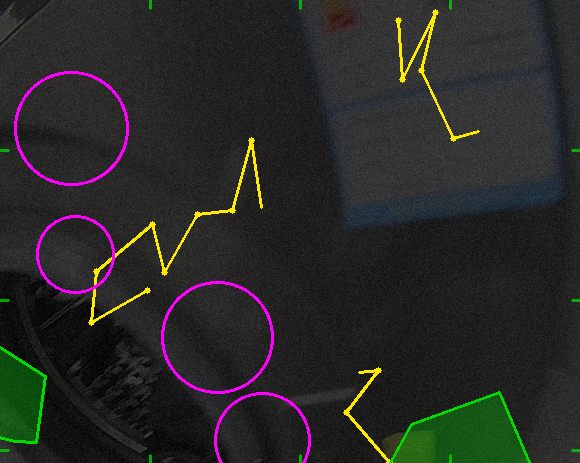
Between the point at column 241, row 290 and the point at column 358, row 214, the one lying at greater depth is the point at column 241, row 290.
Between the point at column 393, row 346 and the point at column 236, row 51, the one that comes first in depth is the point at column 236, row 51.
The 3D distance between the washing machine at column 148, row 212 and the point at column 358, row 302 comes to 9.0 centimeters.
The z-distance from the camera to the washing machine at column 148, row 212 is 15.0 centimeters.
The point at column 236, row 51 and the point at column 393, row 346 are 11.5 centimeters apart.
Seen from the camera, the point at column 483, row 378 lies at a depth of 13.5 centimeters.
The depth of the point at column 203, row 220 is 14.4 centimeters.
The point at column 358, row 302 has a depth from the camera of 13.8 centimeters.
